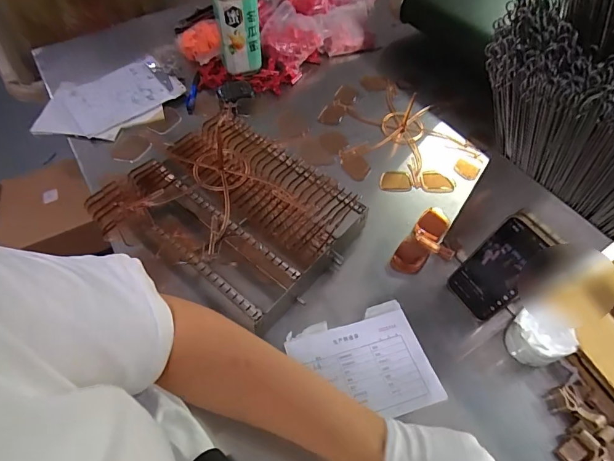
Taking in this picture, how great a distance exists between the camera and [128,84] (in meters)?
0.788

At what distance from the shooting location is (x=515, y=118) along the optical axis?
433mm

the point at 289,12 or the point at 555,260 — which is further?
the point at 289,12

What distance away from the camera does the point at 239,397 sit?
13.33 inches

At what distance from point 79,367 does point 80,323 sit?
30 mm

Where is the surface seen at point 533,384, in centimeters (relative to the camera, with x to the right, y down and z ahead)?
(30.3, 20.6, 55.4)

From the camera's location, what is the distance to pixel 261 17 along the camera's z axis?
2.963 feet

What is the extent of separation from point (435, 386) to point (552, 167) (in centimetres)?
29.1

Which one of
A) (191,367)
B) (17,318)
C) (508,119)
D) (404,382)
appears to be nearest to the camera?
(17,318)

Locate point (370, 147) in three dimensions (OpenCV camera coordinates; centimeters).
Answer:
(11.7, -15.5, 75.3)

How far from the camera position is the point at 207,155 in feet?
1.947

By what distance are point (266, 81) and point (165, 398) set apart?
0.644 m

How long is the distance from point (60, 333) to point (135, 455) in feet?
0.278

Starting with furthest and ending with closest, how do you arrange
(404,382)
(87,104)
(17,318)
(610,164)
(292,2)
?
(292,2), (87,104), (404,382), (610,164), (17,318)

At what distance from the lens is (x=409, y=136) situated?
0.798 metres

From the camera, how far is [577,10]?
379mm

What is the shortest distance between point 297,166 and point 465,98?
470mm

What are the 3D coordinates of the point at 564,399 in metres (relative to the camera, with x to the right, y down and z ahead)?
(0.316, 0.209, 0.512)

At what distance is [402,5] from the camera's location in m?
0.881

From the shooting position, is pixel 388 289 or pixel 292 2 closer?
pixel 388 289

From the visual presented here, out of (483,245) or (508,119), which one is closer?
(508,119)

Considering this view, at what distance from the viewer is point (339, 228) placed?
576 mm

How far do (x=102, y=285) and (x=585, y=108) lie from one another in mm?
434
